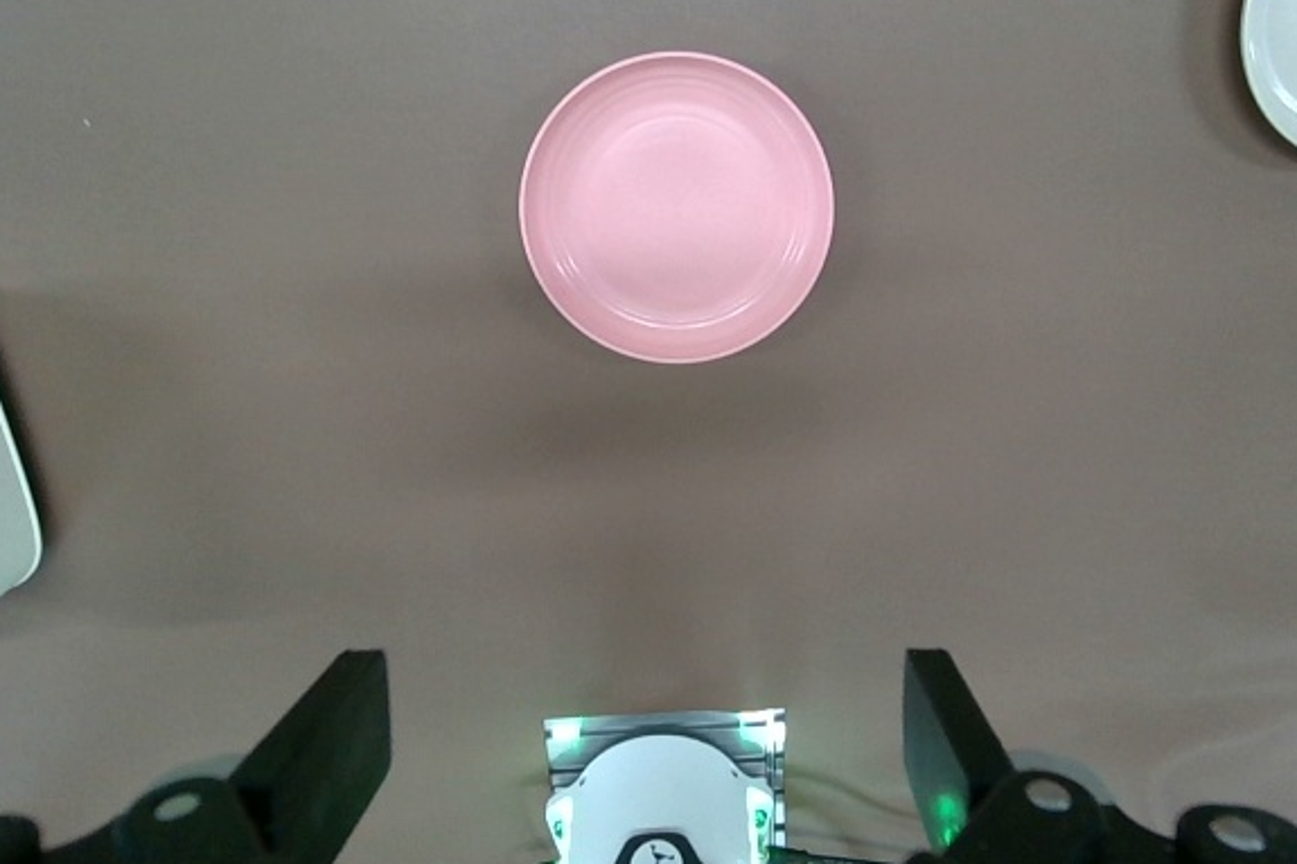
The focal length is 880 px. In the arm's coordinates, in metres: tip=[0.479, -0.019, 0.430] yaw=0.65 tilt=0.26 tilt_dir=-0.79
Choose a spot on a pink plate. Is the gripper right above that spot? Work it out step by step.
Pink plate: at (675, 181)
Where the gripper would land: (662, 207)
Gap right in the picture ~ 0.010 m
Gap up in the picture ~ 0.016 m
Picture right, in the arm's axes = (cos(yaw), sin(yaw)) = (cos(0.65), sin(0.65)) = (0.796, 0.605)
Picture up, in the arm's axes = (-sin(yaw), cos(yaw)) = (-0.605, 0.796)
Move = gap right * picture right + gap up * picture up = 0.010 * (0.796, 0.605) + 0.016 * (-0.605, 0.796) = (-0.002, 0.019) m
Target = tip + move = (0.479, -0.019) + (-0.002, 0.019) = (0.477, 0.000) m
Distance to move = sqrt((-0.002)**2 + 0.019**2) = 0.019 m
Lined up (within 0.02 m)? 0.019 < 0.02, so yes
